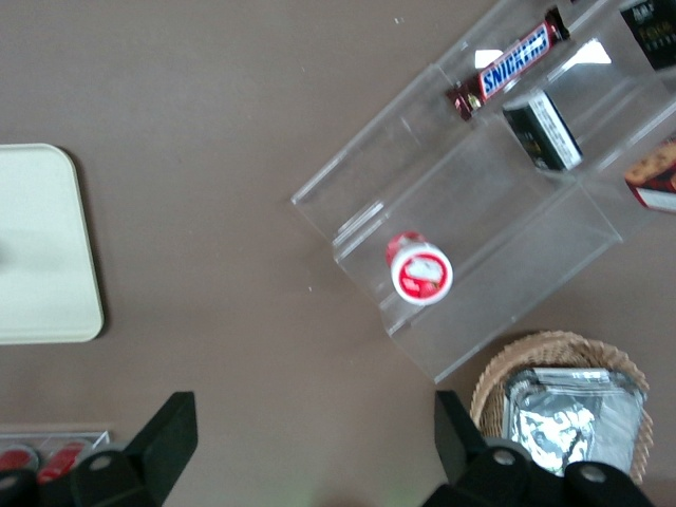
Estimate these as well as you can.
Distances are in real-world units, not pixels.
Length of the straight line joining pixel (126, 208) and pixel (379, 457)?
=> around 51.3 centimetres
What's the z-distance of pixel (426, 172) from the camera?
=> around 51.8 centimetres
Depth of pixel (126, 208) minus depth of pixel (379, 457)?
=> around -9.2 centimetres
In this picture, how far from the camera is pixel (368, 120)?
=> around 50.4 centimetres
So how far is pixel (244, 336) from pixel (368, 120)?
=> around 33.6 centimetres
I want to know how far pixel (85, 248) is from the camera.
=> around 53.9 centimetres
